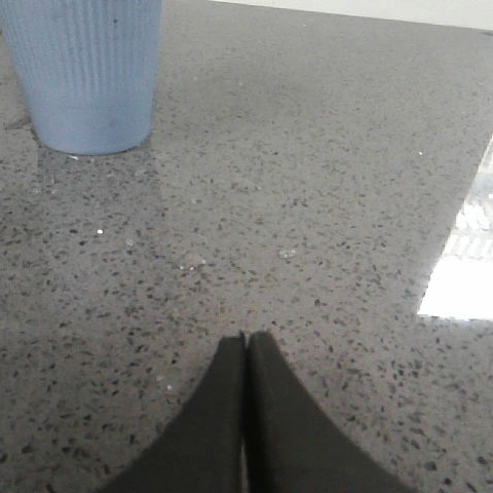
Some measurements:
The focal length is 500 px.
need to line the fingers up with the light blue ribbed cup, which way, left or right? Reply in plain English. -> Aligning the TCP with the light blue ribbed cup requires a shift to the left.
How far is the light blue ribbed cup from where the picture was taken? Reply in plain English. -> Relative to the camera, the light blue ribbed cup sits at a depth of 21.8 centimetres.
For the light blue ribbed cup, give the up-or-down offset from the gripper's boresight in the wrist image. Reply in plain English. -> Measured in the wrist cam image, the light blue ribbed cup's vertical distance from the end effector's aim line is 6.1 centimetres up.
